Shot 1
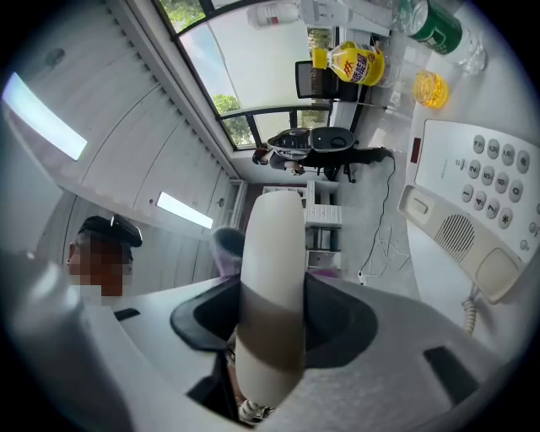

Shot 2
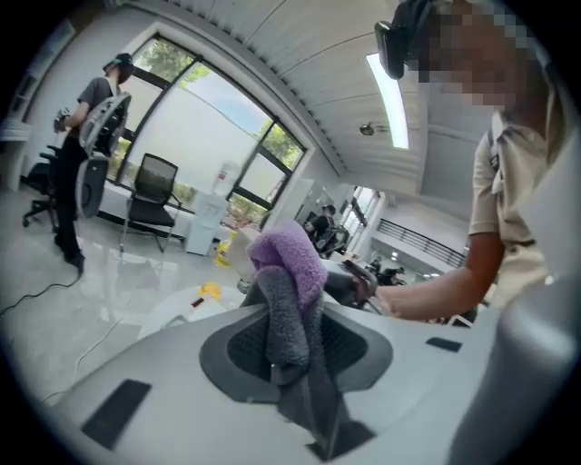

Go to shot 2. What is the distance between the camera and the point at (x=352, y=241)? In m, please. 6.73
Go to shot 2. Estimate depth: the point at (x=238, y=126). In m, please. 1.84
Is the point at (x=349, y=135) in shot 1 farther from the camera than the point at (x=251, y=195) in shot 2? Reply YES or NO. NO
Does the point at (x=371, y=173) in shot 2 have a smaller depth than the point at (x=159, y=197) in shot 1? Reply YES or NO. NO
